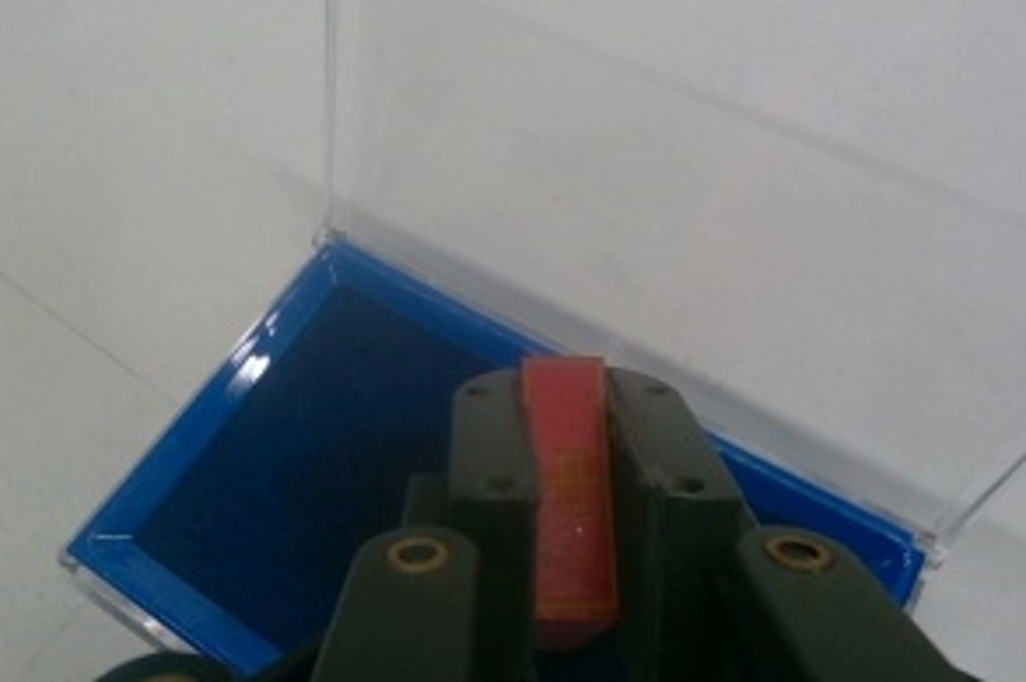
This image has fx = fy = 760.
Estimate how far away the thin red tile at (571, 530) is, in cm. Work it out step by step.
Real size ≈ 3.8 cm
Opposite edges: (563, 360), (578, 646)
Apparent size = √((578 − 563)² + (646 − 360)²) = 286 px
Depth = focal length × real size ÷ apparent size = 760 × 3.8 ÷ 286 = 10.1 cm
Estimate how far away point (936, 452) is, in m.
0.157
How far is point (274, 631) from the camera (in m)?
0.133
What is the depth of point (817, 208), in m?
0.185
